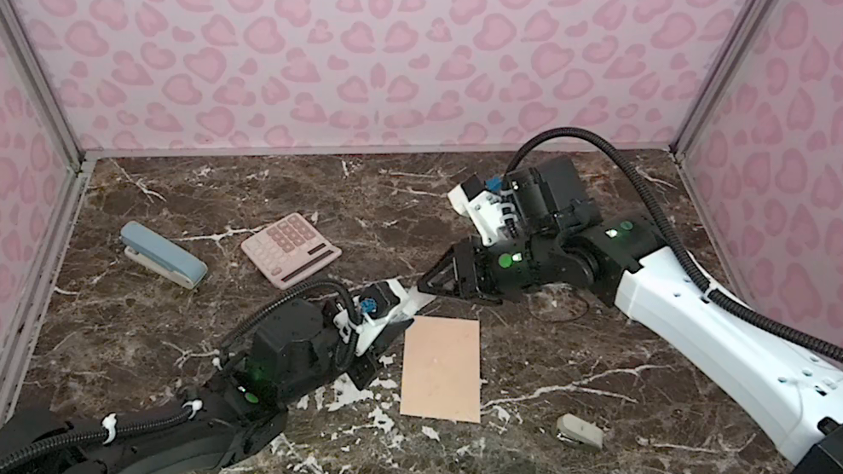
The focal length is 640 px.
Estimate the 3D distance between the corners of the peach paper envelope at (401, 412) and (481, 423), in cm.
11.1
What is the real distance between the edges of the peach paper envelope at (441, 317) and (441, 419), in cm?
15.8
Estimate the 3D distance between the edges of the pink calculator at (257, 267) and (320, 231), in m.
0.120
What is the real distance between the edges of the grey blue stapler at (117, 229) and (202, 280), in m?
0.166
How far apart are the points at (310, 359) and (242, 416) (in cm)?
8.8
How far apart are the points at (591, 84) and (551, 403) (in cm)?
58.1
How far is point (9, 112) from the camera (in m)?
1.064
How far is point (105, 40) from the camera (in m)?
1.082
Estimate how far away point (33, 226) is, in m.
1.150
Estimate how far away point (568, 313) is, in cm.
100.9
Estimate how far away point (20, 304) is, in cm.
108.2
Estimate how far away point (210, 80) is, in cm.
114.8
